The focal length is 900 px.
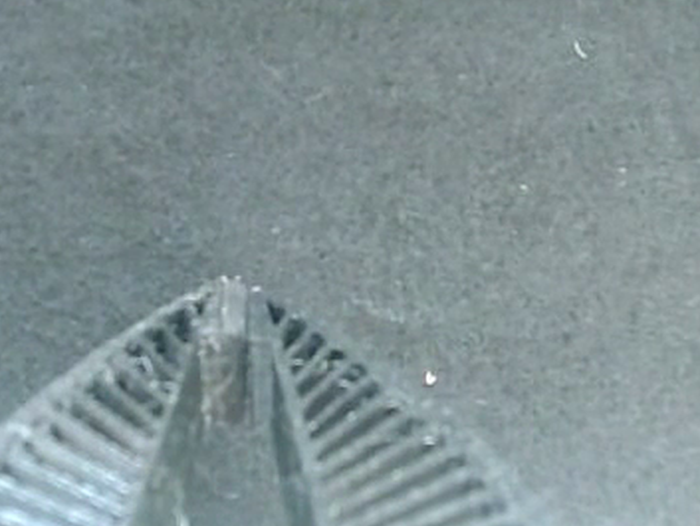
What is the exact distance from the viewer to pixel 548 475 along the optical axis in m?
0.152

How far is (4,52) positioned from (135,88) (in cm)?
2.4

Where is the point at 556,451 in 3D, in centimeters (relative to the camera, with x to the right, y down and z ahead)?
(3.3, 3.0, 15.2)

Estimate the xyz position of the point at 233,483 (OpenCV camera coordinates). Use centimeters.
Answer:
(-1.9, 3.5, 14.9)

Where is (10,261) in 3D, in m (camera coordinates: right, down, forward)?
(-0.058, 0.000, 0.151)

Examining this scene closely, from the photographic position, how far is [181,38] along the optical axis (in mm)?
153

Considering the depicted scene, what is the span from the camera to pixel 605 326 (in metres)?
0.153

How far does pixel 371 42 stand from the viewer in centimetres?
15.3

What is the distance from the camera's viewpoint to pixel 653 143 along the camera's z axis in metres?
0.154

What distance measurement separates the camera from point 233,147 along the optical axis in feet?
0.500

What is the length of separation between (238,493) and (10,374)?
0.043 m

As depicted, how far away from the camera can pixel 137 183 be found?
15.2 centimetres

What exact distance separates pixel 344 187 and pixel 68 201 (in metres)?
0.047

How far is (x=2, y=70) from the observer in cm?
15.2

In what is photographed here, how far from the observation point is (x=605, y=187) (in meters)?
0.154

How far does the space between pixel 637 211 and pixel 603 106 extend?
0.060 ft

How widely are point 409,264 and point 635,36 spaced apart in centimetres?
5.4

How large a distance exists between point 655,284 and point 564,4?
4.9cm
